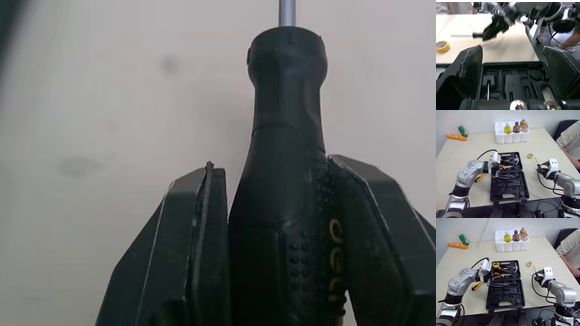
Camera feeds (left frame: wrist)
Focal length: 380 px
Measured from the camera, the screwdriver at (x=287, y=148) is 8 centimeters away.
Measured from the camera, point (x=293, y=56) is 9 centimeters away.
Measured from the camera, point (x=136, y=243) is 7 centimeters away.
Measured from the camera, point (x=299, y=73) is 9 centimeters away.
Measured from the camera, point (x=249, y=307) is 8 centimeters away.
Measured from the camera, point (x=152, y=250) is 6 centimeters away.
